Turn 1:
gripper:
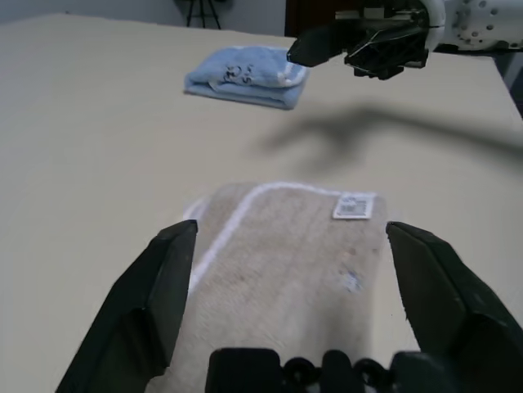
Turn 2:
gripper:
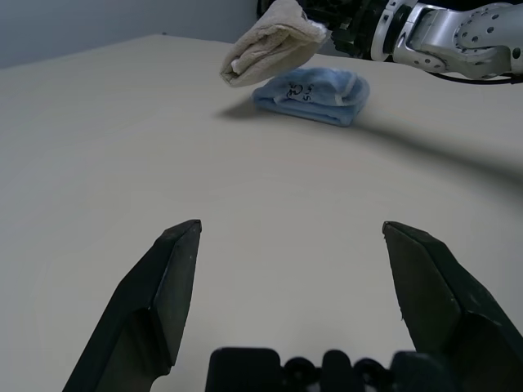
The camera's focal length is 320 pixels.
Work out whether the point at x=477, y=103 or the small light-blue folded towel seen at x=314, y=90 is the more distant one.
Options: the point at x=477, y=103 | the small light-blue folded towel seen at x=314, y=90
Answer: the point at x=477, y=103
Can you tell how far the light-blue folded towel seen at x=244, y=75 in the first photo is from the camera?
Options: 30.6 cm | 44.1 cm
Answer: 44.1 cm
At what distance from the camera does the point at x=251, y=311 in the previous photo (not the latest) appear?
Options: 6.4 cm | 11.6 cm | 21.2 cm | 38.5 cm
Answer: 21.2 cm
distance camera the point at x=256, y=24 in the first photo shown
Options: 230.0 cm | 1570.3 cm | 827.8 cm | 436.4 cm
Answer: 230.0 cm
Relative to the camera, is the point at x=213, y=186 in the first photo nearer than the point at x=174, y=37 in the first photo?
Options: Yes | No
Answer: Yes
